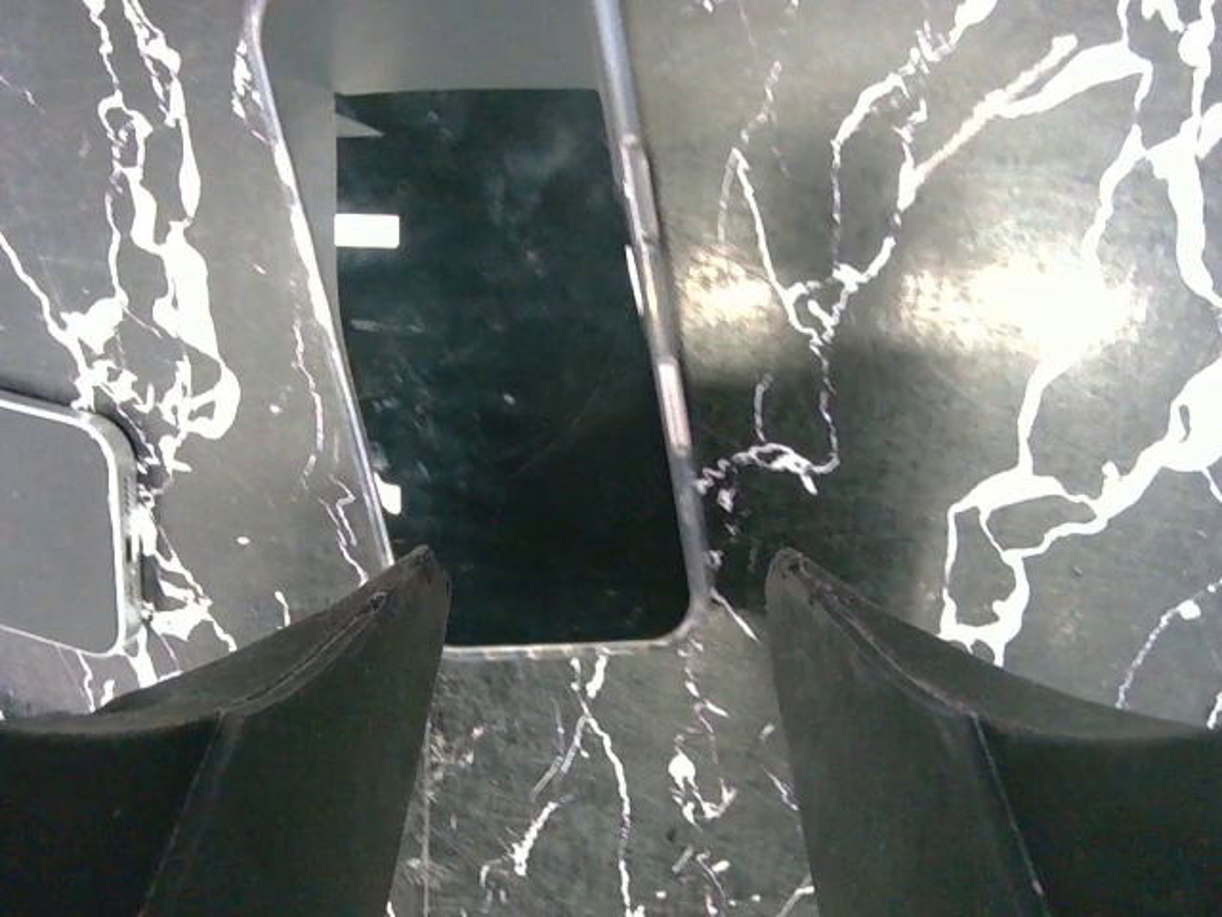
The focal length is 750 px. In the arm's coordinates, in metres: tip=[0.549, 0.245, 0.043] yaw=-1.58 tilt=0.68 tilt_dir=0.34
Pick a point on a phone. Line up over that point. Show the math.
Phone: at (69, 553)
Where the gripper would land: (618, 547)
Error right in the image ≈ -0.156 m
Error up in the image ≈ -0.017 m
Image right, in the arm's axes = (cos(yaw), sin(yaw)) = (cos(-1.58), sin(-1.58)) = (-0.009, -1.000)
Image up, in the arm's axes = (-sin(yaw), cos(yaw)) = (1.000, -0.009)
Move = error right · image right + error up · image up = -0.156 · (-0.009, -1.000) + (-0.017) · (1.000, -0.009) = (-0.016, 0.156) m
Goal = tip + move = (0.549, 0.245) + (-0.016, 0.156) = (0.533, 0.401) m
Length of the move = √((-0.016)² + 0.156²) = 0.157 m
Lined up already (within 0.02 m)? 0.157 ≥ 0.02, so no
